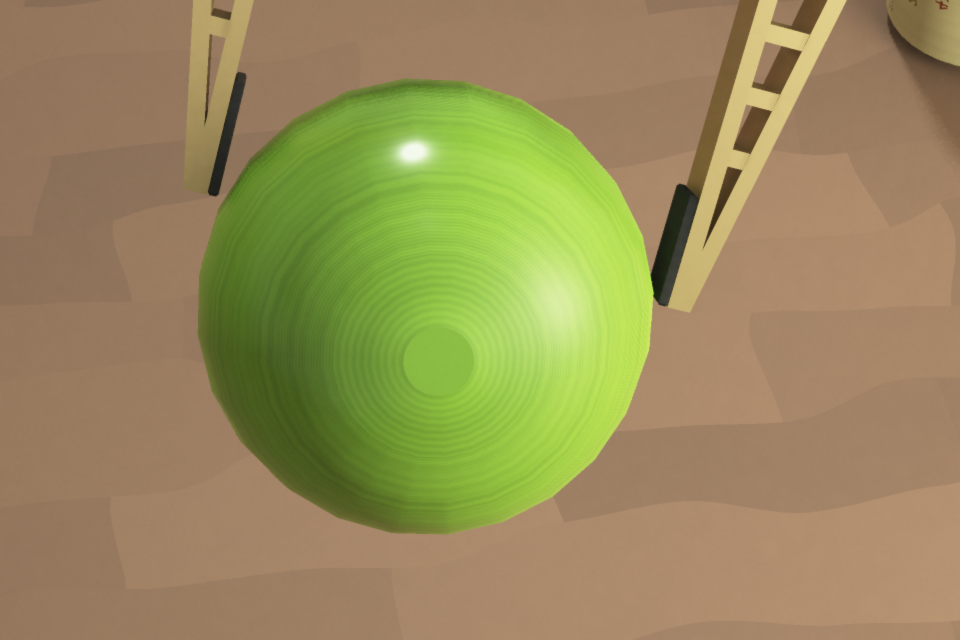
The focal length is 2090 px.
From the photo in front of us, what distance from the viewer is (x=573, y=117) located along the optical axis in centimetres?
73.5

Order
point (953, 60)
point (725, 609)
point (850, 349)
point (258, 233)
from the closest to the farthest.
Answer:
point (258, 233)
point (725, 609)
point (850, 349)
point (953, 60)

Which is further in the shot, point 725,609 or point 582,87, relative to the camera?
point 582,87

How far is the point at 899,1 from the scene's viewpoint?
29.10 inches

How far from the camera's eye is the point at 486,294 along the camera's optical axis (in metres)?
0.340

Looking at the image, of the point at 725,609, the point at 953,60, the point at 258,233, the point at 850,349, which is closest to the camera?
the point at 258,233

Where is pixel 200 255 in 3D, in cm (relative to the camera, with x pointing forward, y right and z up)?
(70.0, -9.4, 2.2)

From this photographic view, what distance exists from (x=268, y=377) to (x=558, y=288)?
2.00 inches

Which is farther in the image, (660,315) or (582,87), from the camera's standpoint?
(582,87)

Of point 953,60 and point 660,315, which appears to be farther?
point 953,60

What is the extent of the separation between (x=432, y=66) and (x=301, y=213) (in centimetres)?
41.7

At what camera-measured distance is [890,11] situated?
0.751 metres

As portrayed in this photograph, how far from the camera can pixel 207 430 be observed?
0.651 meters

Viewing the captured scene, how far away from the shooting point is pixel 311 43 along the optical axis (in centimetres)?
76.7

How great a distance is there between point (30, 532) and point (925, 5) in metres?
0.352

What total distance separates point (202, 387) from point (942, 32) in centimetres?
28.5

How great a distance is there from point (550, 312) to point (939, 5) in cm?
41.8

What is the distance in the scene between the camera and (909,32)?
0.740 meters

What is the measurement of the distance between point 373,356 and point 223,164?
50mm

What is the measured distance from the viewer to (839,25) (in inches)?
29.92

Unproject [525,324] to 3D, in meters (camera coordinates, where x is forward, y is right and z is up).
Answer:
(0.343, 0.007, -0.001)

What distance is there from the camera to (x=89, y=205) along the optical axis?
2.354ft

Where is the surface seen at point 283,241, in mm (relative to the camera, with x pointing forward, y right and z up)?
(346, -33, 13)
